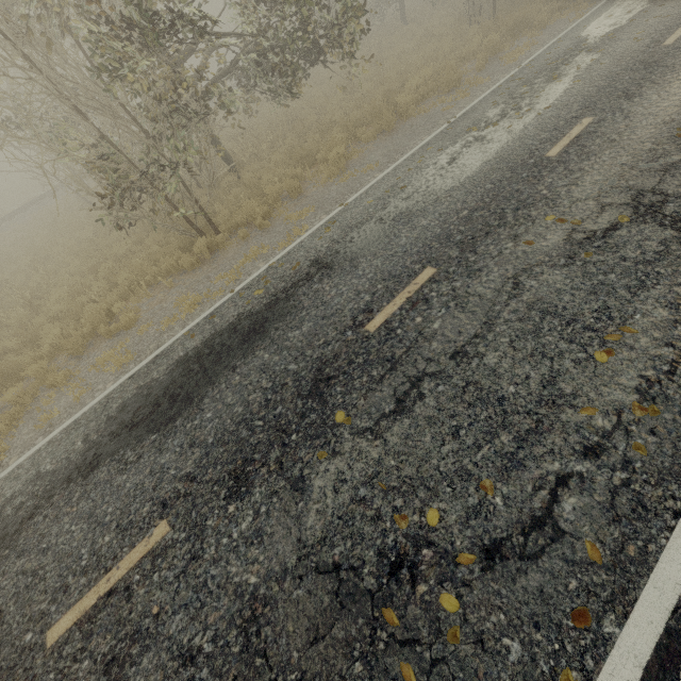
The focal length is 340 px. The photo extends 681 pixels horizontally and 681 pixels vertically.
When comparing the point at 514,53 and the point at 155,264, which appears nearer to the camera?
the point at 155,264

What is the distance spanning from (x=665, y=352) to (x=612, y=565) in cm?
217

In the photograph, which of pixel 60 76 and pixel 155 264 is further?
pixel 155 264

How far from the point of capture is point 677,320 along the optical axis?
360 centimetres

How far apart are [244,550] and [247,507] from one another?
1.40 ft

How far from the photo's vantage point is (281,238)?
8.55m

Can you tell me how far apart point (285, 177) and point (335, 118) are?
3.93 m

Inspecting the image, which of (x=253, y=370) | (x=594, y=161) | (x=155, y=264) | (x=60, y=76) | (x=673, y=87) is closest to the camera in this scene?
(x=253, y=370)

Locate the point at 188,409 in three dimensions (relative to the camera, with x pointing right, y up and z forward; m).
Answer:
(-2.31, -1.04, 5.18)

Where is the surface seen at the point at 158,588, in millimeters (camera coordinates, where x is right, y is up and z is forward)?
(-1888, -2571, 3523)

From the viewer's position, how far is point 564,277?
4414 mm

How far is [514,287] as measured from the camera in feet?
15.0

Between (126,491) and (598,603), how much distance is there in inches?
203

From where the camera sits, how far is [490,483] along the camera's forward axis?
10.4 ft

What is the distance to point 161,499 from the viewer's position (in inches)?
167

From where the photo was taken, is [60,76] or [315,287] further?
[60,76]

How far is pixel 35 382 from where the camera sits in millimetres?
7840

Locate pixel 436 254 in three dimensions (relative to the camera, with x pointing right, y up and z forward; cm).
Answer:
(157, 140, 556)

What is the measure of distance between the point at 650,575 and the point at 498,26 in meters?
18.3

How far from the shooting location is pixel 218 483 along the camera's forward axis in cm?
411

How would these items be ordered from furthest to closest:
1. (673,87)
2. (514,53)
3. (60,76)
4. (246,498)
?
1. (514,53)
2. (60,76)
3. (673,87)
4. (246,498)

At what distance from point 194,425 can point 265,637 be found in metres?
2.79

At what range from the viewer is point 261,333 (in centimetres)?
582
